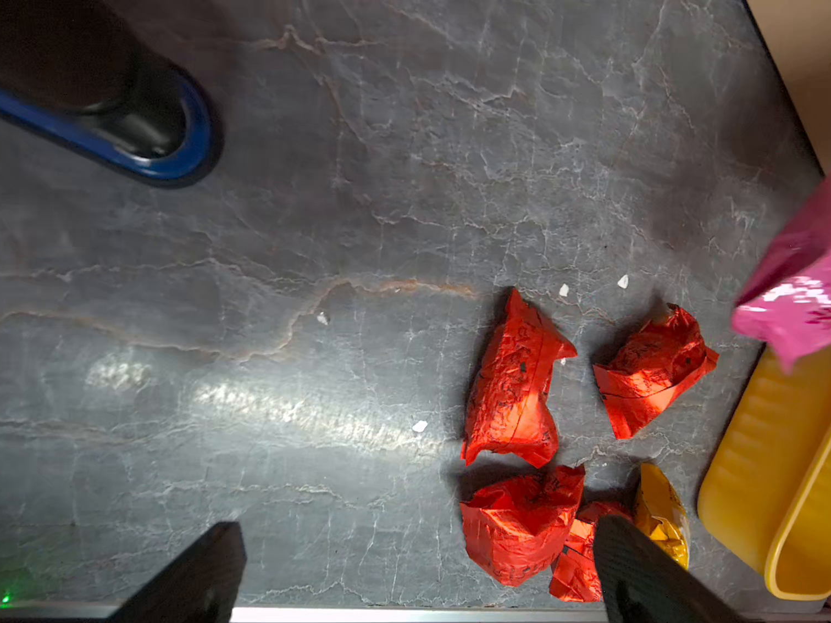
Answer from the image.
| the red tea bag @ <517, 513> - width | 6.6cm |
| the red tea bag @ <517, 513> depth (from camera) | 21.1cm |
